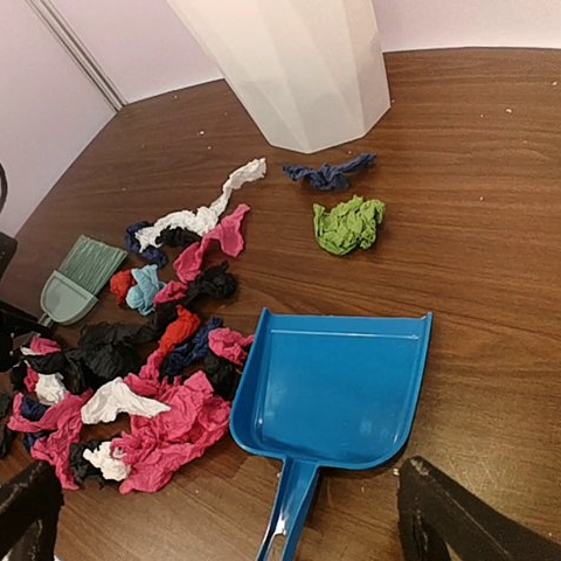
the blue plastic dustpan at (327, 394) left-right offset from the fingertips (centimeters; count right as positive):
+6.7
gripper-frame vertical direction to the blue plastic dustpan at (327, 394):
down
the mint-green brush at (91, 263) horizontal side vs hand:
left
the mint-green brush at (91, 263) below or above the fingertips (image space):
above
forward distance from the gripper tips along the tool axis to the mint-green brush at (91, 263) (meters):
0.379
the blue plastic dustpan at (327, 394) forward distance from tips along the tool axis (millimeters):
135
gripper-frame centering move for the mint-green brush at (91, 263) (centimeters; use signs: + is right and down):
(-16.6, +8.7)
